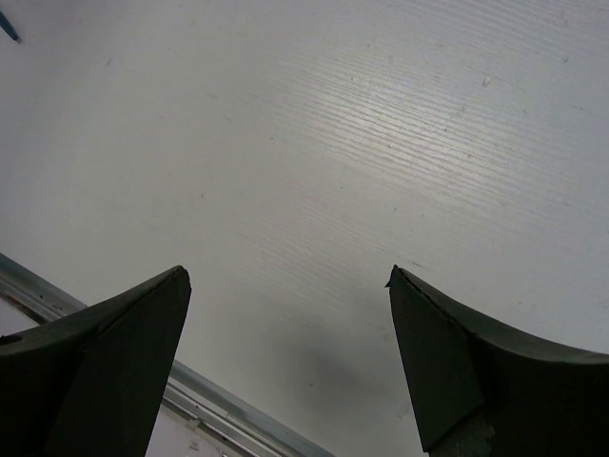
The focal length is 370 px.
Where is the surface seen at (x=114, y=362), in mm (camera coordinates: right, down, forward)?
(-47, 31, 91)

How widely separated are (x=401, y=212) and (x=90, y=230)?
262mm

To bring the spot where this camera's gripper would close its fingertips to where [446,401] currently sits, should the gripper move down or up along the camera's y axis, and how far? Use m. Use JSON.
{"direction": "down", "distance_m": 0.024}

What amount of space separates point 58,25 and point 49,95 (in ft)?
0.20

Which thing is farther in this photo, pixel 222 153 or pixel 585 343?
pixel 222 153

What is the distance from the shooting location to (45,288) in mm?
338

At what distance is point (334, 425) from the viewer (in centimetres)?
27.4

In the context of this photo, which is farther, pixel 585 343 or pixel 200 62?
pixel 200 62

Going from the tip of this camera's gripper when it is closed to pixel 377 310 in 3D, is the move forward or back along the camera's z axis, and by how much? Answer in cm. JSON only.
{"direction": "forward", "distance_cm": 11.5}

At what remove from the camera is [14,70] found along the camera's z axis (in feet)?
1.11

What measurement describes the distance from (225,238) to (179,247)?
0.04 metres

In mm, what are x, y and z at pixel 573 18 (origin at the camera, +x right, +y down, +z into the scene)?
(167, -134, 230)

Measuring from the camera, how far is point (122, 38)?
309 millimetres

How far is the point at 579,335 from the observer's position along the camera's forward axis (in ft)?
0.77

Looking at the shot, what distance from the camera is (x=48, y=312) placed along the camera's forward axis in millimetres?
336

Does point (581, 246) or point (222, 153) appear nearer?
point (581, 246)

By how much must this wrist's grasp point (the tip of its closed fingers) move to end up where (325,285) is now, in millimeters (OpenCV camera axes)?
(22, 21, 123)

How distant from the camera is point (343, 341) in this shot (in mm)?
271

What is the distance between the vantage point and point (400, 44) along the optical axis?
25.5cm

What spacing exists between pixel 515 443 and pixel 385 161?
21.4 centimetres

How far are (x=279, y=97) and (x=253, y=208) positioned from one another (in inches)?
3.36

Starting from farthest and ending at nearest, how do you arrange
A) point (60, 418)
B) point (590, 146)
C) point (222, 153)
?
point (222, 153) → point (590, 146) → point (60, 418)

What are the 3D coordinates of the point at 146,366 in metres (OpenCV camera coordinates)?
(-0.047, 0.039, 0.108)

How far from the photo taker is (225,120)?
0.947 feet

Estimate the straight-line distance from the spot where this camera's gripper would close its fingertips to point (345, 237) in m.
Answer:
0.12

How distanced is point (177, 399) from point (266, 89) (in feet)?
0.85

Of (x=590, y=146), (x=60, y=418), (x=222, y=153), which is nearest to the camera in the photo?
(x=60, y=418)
